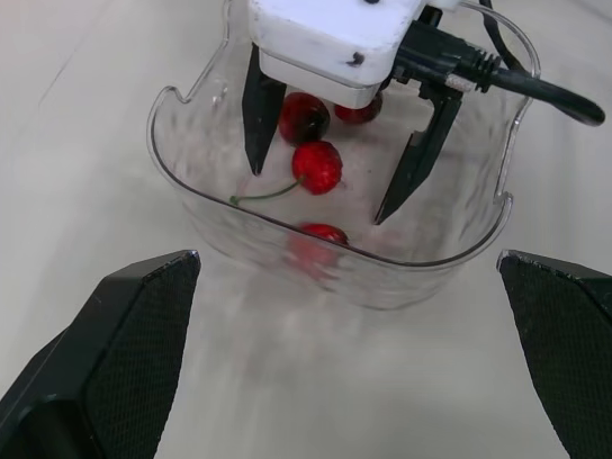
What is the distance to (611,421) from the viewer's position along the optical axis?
0.211 ft

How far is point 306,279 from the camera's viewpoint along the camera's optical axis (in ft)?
0.776

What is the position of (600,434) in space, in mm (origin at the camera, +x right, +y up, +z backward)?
(45, -31, -66)

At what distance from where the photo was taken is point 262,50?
0.140 m

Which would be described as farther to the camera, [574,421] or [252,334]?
[252,334]

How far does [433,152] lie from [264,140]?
87 mm

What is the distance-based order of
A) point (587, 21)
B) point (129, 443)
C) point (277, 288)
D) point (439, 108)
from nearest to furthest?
point (129, 443)
point (439, 108)
point (277, 288)
point (587, 21)

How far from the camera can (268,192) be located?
26.1cm

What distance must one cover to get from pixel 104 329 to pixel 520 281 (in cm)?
8.1

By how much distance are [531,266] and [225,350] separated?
6.54 inches

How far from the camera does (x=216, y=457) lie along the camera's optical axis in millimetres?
198

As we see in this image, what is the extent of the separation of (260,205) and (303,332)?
0.255 ft

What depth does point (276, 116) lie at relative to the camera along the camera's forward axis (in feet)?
0.749

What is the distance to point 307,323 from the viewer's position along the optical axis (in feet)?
0.743

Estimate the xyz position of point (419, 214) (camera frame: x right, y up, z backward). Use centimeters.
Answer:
(6.5, 0.8, -25.2)

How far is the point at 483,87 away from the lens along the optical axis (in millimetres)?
143

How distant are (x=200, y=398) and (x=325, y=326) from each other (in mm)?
69

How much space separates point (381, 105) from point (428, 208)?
8.0cm

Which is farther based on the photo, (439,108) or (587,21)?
(587,21)

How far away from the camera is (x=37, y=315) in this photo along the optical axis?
23.2cm

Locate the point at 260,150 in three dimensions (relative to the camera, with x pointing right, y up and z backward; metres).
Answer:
(-0.024, 0.041, -0.235)

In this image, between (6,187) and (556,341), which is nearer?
(556,341)

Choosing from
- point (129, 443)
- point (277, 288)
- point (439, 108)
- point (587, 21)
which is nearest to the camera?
point (129, 443)
